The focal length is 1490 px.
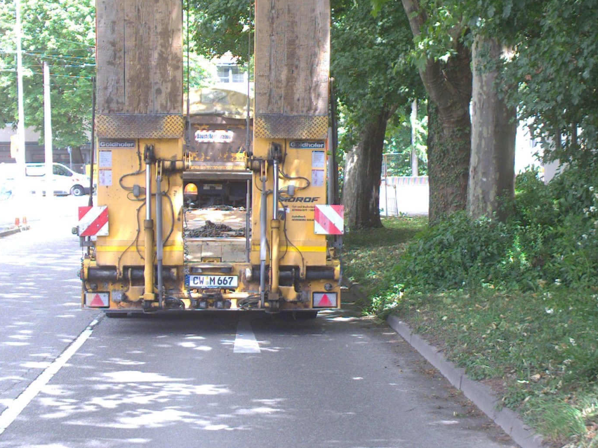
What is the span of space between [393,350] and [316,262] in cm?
119

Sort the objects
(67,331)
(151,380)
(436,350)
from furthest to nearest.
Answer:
(67,331)
(436,350)
(151,380)

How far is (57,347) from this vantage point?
1350 centimetres

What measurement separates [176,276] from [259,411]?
420cm

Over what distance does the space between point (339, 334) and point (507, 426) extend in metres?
5.49

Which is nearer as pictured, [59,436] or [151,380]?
[59,436]

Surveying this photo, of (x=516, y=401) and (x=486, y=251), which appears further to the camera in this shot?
(x=486, y=251)

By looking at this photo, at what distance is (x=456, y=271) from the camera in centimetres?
1691

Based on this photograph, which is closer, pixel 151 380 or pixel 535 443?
pixel 535 443

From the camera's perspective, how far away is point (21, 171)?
76.8m

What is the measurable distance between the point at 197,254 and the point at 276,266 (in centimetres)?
98

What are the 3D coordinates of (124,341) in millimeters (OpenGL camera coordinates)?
(-1665, -1119, -14184)

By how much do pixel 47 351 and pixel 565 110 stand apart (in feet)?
17.9

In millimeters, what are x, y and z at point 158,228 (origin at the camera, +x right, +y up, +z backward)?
(-1303, -45, -13833)

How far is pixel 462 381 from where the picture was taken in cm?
1098

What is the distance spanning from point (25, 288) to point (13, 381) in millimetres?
8993

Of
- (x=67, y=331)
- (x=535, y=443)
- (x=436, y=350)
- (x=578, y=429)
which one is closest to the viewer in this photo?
(x=578, y=429)

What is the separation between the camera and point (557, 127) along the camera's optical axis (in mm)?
10172

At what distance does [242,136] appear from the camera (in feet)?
82.1

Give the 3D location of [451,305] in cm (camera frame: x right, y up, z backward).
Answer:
(156, -83, -1531)

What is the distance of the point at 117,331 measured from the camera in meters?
14.9

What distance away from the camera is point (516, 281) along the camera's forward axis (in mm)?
16491

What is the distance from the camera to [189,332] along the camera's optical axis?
1480 cm
